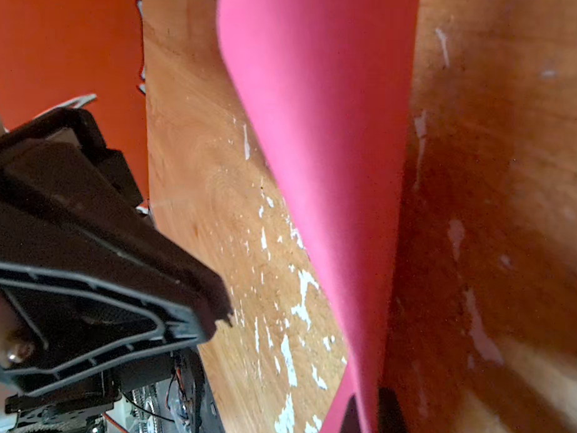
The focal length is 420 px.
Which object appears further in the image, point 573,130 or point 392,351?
point 392,351

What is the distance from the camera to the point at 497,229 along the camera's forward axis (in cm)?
8.7

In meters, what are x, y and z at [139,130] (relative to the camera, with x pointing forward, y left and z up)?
(0.737, 0.233, 0.134)

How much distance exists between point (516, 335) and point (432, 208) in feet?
0.115

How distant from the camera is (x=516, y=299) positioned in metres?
0.085

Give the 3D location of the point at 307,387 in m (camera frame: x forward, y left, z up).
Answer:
(0.198, -0.011, -0.070)

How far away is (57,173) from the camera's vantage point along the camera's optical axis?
0.149m

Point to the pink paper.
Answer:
(324, 69)

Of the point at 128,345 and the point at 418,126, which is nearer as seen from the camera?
the point at 418,126

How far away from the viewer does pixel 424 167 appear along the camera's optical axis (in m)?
0.108

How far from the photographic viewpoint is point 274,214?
0.217m

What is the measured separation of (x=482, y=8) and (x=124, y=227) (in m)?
0.114

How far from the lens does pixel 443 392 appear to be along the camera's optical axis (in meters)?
0.112

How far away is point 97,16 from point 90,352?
634 mm

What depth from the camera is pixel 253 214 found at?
25.0 centimetres

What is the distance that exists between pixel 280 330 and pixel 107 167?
0.107 metres

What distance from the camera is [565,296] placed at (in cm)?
7.4

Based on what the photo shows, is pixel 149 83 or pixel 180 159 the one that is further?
pixel 149 83
